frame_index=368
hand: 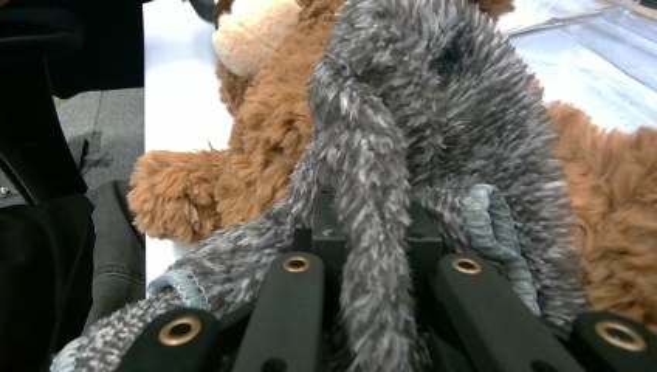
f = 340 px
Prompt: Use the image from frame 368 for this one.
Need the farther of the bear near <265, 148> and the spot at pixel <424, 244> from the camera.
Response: bear near <265, 148>

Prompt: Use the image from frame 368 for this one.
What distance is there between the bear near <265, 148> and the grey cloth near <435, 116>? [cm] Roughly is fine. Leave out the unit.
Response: 9

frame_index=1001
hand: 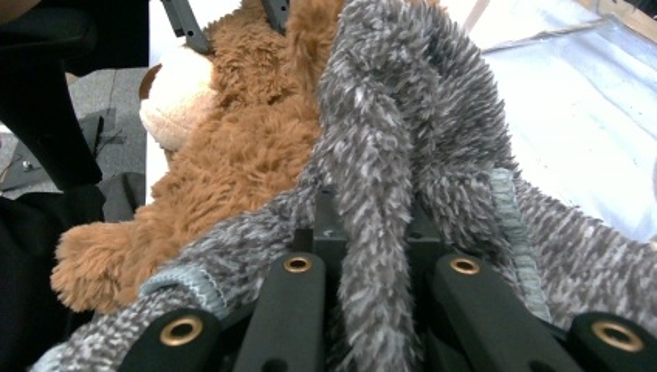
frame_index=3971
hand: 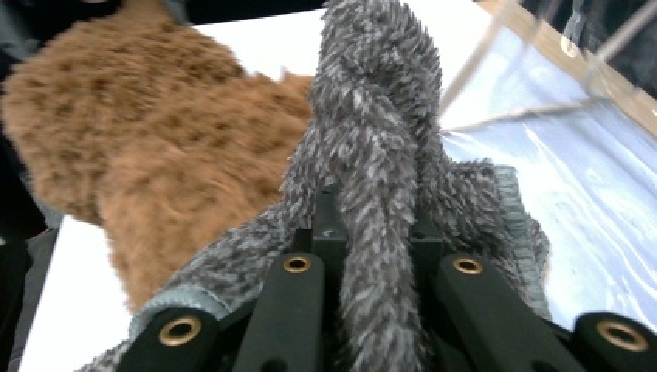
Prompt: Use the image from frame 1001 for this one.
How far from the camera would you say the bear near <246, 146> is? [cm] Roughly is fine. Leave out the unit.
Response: 16

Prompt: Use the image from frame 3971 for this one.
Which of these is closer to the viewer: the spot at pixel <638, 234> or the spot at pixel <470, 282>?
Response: spot at pixel <470, 282>

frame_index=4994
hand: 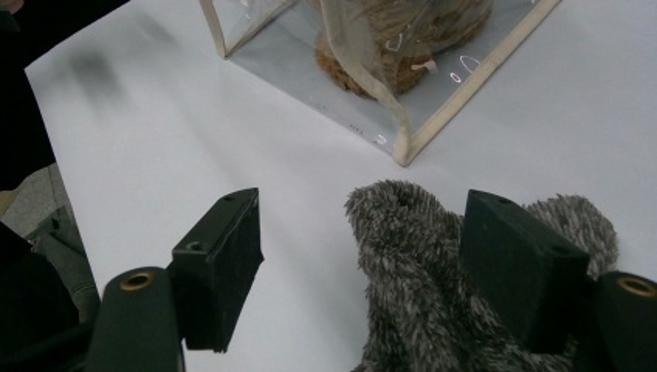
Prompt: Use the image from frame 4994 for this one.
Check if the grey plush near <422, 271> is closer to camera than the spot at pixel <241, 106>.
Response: Yep

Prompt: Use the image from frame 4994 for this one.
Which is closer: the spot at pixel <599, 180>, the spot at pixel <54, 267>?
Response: spot at pixel <599, 180>

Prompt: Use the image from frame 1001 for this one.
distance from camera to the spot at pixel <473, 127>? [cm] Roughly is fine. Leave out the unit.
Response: 11

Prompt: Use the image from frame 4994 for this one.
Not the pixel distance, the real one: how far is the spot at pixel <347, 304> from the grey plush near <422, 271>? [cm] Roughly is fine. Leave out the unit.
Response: 6

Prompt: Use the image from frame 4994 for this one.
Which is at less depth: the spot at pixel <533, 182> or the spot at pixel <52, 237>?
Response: spot at pixel <533, 182>

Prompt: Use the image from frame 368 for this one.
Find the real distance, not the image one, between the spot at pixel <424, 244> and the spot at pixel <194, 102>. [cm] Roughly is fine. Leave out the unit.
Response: 27

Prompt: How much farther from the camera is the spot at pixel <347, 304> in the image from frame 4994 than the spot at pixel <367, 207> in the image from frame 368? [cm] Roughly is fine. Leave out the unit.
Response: 10

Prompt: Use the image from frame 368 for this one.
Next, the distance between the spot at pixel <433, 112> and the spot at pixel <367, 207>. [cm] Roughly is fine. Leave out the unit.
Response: 4

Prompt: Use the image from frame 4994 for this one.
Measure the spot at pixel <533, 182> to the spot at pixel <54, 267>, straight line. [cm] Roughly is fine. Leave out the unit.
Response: 46

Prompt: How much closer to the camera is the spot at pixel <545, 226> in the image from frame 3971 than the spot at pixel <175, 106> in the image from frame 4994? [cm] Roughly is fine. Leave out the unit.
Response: 8

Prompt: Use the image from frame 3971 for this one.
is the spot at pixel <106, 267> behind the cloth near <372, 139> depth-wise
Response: Yep

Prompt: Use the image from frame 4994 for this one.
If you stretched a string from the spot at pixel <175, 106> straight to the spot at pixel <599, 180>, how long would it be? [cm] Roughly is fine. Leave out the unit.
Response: 33

